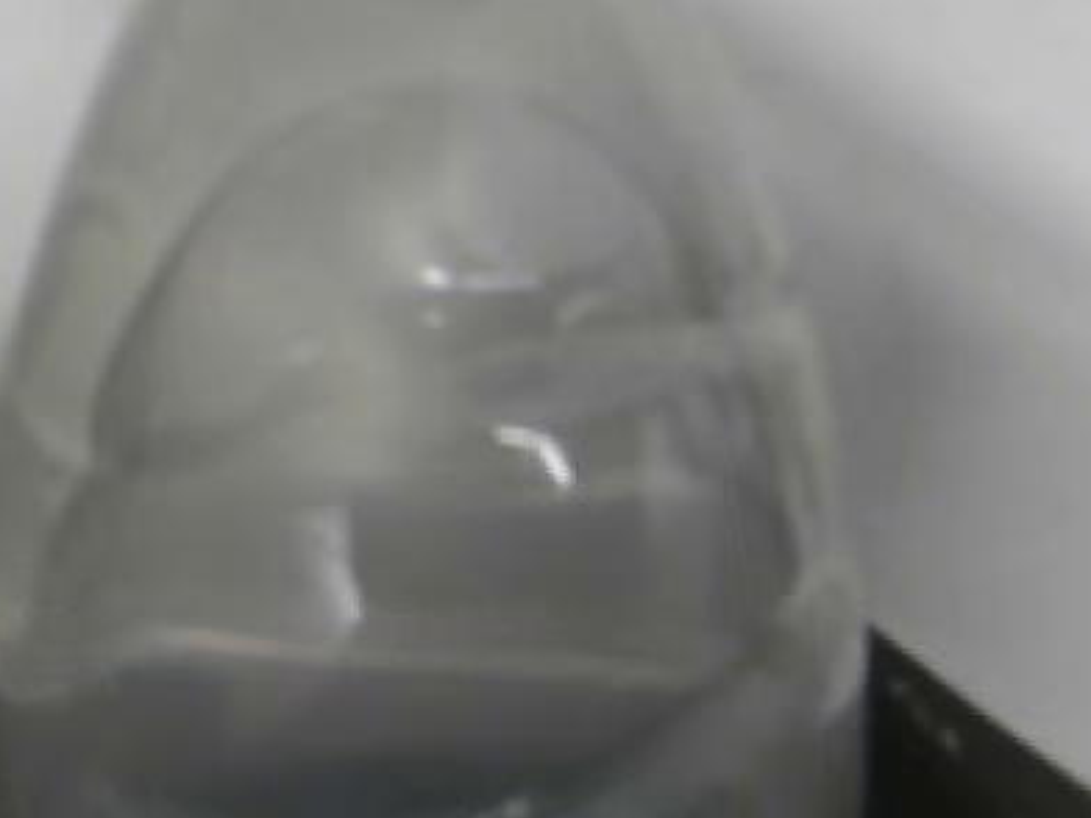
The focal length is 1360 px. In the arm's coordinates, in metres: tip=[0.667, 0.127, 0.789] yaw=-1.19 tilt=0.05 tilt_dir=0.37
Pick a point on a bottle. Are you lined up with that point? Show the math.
Bottle: at (519, 485)
Spot straight below the gripper: (396, 635)
Offset right in the picture: about 0.012 m
Offset up in the picture: about 0.016 m
Picture right, in the arm's axes = (cos(yaw), sin(yaw)) = (cos(-1.19), sin(-1.19)) = (0.372, -0.928)
Picture up, in the arm's axes = (-sin(yaw), cos(yaw)) = (0.928, 0.372)
Move = offset right * picture right + offset up * picture up = 0.012 * (0.372, -0.928) + 0.016 * (0.928, 0.372) = (0.019, -0.005) m
New position = tip + move = (0.667, 0.127) + (0.019, -0.005) = (0.686, 0.122) m
Length of the move = sqrt(0.019^2 + (-0.005)^2) = 0.01965 m
Lined up (within 0.02 m)? 0.01965 < 0.02, so yes
